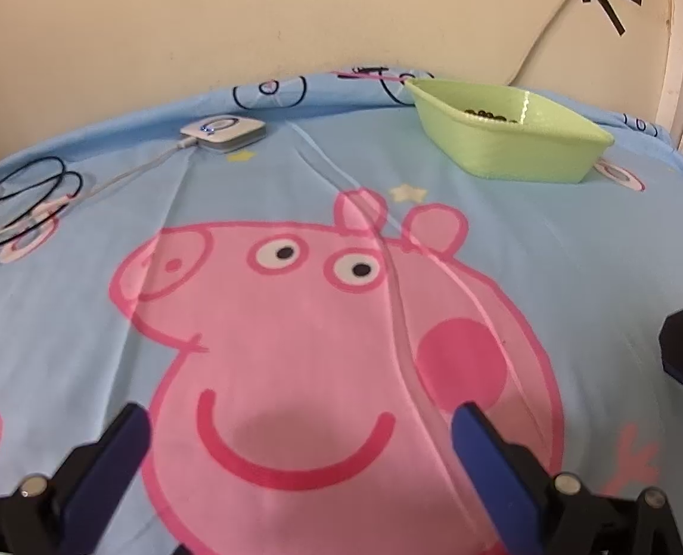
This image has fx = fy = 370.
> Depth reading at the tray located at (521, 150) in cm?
~24.8 cm.
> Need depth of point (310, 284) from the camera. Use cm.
~18.3 cm.
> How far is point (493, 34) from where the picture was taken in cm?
~37.0 cm.
